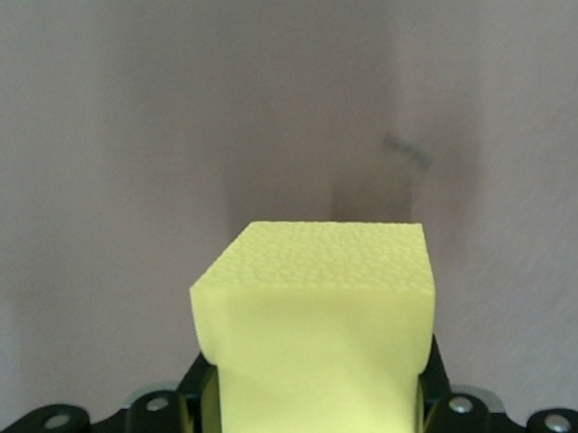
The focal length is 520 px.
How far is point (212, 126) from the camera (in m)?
0.205
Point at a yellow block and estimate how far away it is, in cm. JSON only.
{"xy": [314, 312], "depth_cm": 12.8}
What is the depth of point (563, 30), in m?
0.180
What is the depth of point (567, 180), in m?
0.187
